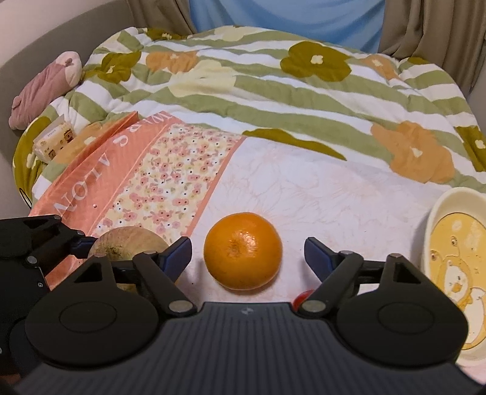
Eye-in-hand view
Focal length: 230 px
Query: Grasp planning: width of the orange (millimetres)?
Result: 59 mm
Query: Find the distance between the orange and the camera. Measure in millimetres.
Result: 152 mm
